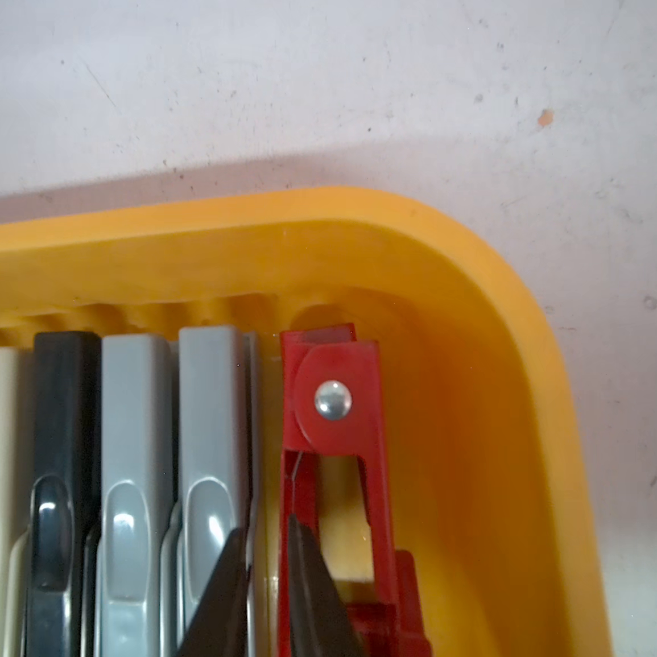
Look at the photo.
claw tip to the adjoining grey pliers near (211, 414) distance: 5.5 cm
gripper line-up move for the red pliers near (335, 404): 1.1 cm to the right and 2.4 cm up
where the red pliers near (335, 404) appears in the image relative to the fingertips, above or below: above
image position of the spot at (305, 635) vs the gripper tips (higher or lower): lower
